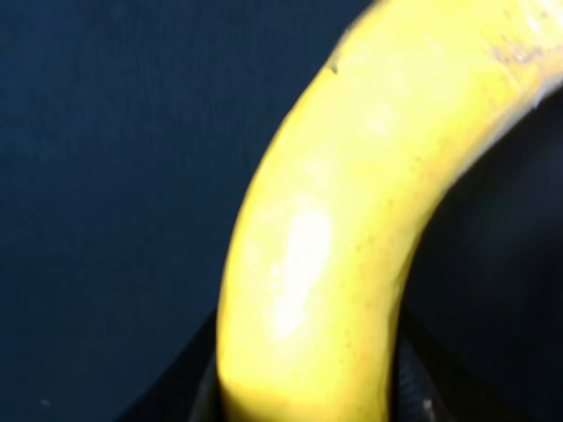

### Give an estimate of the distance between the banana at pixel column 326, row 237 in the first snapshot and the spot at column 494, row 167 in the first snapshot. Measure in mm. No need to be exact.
127 millimeters

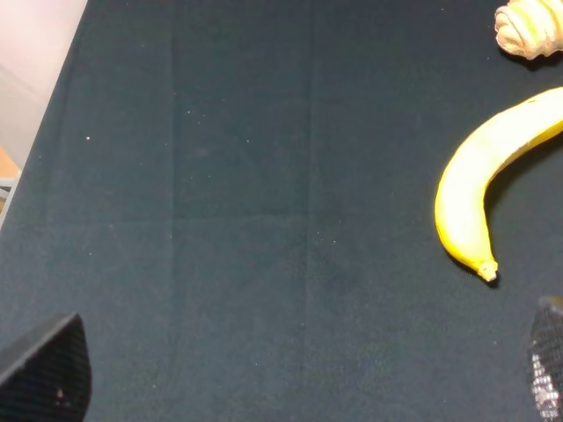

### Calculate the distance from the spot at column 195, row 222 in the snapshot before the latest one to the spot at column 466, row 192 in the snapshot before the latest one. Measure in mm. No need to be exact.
97 millimeters

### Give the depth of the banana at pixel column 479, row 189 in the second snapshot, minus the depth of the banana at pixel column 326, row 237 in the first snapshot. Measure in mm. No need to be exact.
286 millimeters

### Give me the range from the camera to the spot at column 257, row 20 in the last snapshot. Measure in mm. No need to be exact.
512 millimeters

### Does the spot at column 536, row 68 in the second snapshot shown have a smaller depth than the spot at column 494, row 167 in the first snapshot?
no

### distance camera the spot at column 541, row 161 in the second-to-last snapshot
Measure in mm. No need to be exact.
190 millimeters

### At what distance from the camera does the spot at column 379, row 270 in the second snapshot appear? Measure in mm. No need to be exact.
372 millimeters

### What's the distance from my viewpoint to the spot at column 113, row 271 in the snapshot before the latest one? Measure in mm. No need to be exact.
196 millimeters

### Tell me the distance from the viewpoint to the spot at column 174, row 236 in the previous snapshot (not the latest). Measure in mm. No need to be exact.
195 millimeters

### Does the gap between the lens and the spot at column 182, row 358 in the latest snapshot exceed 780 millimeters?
no

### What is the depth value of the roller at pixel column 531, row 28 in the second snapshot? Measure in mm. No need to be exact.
436 millimeters

